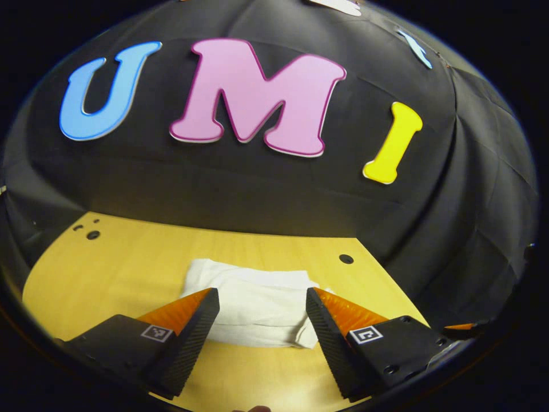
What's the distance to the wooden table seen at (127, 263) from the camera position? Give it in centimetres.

Roughly 32.3 centimetres.

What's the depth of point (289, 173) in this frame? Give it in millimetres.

Roughly 440 millimetres.

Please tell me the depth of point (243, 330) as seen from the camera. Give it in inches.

Roughly 9.9 inches.

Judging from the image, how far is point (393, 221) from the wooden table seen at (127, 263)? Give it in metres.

Roughly 0.882 metres.

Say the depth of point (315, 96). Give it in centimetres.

Roughly 31.5 centimetres.

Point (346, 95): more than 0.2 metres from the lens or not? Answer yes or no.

Yes.

